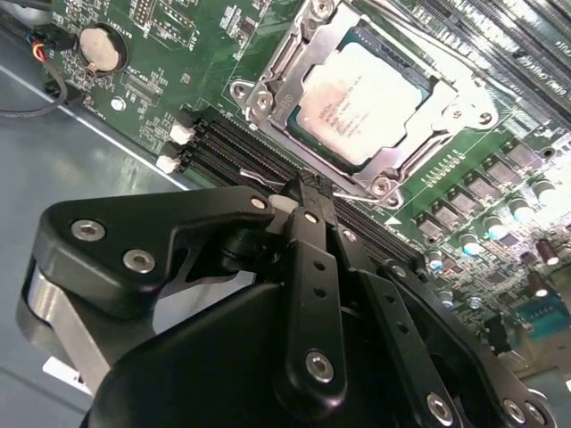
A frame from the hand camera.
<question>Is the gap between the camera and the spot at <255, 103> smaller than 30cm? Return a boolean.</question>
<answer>True</answer>
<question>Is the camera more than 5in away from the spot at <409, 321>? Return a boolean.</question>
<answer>False</answer>
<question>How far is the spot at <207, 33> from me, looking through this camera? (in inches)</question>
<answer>Its depth is about 6.2in.</answer>
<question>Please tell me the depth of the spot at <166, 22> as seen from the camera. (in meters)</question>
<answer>Roughly 0.158m from the viewpoint.</answer>
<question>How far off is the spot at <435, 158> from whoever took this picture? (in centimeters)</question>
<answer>The depth is 16.4cm.</answer>
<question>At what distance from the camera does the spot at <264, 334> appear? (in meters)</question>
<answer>I'd say 0.073m.</answer>
